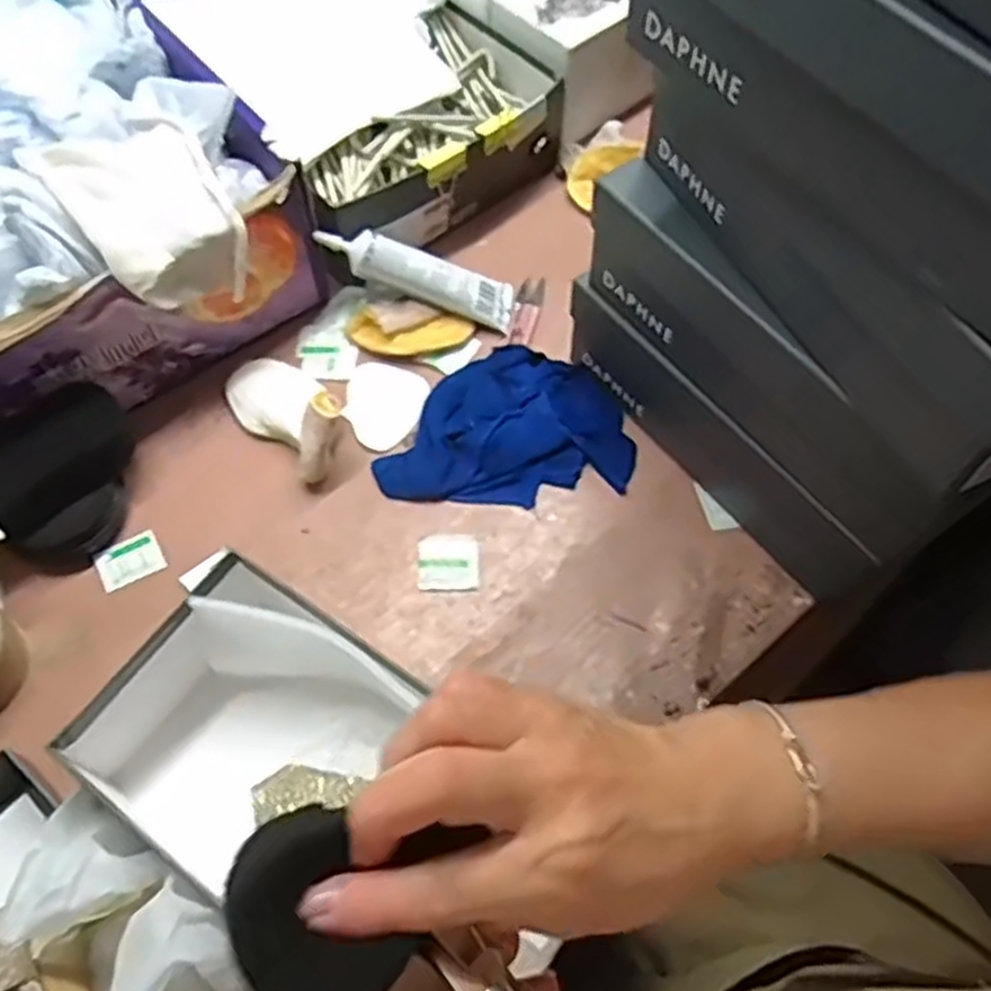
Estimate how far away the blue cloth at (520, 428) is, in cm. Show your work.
Edge pixels: (372, 461), (630, 480)
True span ≈ 20.7 cm
Span in the image = √((630 − 372)² + (480 − 461)²) = 259 px
Focal length ≈ 850 px
Depth = focal length × true span ÷ span in the image = 850 × 20.7 ÷ 259 = 67.9 cm
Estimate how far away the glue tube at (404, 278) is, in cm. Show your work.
Edge pixels: (312, 234), (513, 311)
True span ≈ 18.2 cm
Span in the image = √((513 − 312)² + (311 − 234)²) = 215 px
Depth = focal length × true span ÷ span in the image = 850 × 18.2 ÷ 215 = 72.0 cm
